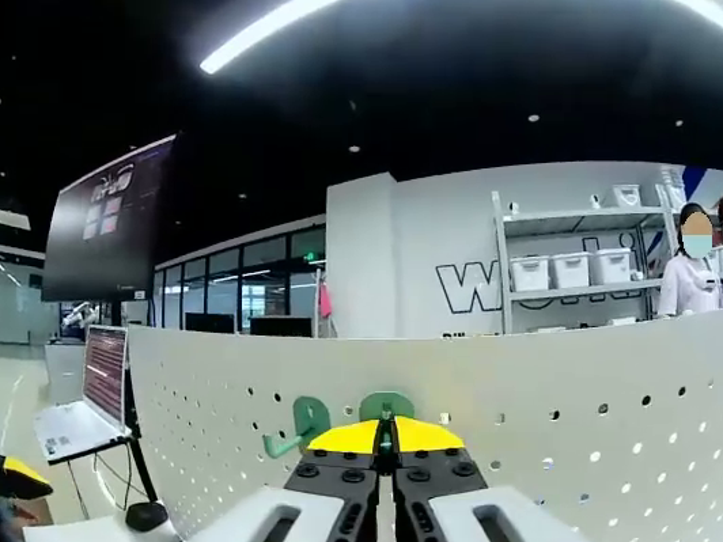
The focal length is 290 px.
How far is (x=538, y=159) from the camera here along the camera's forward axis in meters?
2.35

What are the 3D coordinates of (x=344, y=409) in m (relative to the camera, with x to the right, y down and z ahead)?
(-0.010, 0.073, 0.139)

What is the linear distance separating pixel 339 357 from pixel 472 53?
208.7cm

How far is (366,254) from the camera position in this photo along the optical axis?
2.76 m

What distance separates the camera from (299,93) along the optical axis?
185.9cm

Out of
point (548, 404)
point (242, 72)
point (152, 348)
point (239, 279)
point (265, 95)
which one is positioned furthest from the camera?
point (239, 279)

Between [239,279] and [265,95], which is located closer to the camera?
[265,95]

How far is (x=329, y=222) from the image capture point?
2996mm

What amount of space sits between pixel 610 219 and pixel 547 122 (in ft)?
3.23

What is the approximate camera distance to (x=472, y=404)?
11.2cm

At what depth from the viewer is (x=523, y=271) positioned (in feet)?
5.76

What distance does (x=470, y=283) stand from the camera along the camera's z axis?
248.7 centimetres

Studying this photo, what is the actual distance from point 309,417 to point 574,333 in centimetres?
14.5

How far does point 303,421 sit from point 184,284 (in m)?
6.01

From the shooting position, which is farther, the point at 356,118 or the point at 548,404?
the point at 356,118

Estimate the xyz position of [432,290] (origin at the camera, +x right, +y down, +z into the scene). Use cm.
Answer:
(66.6, 17.6, 262.8)

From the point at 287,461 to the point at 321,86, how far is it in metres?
2.25

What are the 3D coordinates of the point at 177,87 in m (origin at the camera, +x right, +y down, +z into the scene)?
(-1.436, -1.423, 1.529)

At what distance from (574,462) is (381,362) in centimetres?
11.2

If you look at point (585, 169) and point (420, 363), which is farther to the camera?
point (585, 169)

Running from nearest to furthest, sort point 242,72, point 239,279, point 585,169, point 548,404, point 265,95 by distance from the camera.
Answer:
point 548,404, point 242,72, point 265,95, point 585,169, point 239,279

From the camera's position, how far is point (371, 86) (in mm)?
1816

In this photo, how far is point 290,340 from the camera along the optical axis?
16.1 centimetres
